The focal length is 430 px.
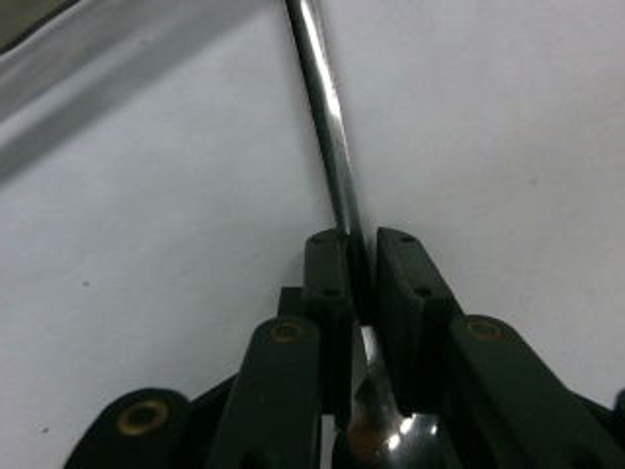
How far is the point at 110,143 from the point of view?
10.4 cm

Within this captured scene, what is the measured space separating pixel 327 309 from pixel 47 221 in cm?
7.7

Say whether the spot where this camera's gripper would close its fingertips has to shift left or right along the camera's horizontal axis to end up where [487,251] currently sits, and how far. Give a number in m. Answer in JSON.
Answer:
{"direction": "right", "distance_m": 0.034}

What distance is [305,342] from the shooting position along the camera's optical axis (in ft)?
0.215

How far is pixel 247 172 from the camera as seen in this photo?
10.6 cm

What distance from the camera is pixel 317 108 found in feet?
0.345

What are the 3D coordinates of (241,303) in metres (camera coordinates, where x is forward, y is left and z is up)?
(0.110, 0.018, -0.018)

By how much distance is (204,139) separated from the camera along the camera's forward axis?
0.344 ft

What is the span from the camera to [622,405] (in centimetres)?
5.4

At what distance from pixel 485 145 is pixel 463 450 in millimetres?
74

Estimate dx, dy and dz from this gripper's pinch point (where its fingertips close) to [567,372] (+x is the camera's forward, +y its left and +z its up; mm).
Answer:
(3, -59, -31)

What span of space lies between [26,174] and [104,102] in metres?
0.026

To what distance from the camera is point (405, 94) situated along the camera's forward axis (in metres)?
0.106

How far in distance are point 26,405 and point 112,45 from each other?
0.093 metres

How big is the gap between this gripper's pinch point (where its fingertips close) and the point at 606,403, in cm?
8.2

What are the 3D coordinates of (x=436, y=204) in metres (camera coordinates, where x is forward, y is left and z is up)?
(0.109, -0.032, 0.008)

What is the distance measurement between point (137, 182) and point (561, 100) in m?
0.110

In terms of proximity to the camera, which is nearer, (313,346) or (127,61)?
(313,346)

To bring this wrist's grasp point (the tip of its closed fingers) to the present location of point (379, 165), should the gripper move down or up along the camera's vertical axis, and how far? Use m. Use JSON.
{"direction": "up", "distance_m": 0.025}

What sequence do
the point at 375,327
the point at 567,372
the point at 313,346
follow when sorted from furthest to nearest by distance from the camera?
1. the point at 567,372
2. the point at 375,327
3. the point at 313,346

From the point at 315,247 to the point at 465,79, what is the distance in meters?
0.059

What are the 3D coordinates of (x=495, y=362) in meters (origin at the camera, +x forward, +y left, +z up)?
(0.062, -0.027, -0.019)

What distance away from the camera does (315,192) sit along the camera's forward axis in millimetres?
108

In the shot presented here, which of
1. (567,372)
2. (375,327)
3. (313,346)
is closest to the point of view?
(313,346)

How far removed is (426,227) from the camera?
0.110m
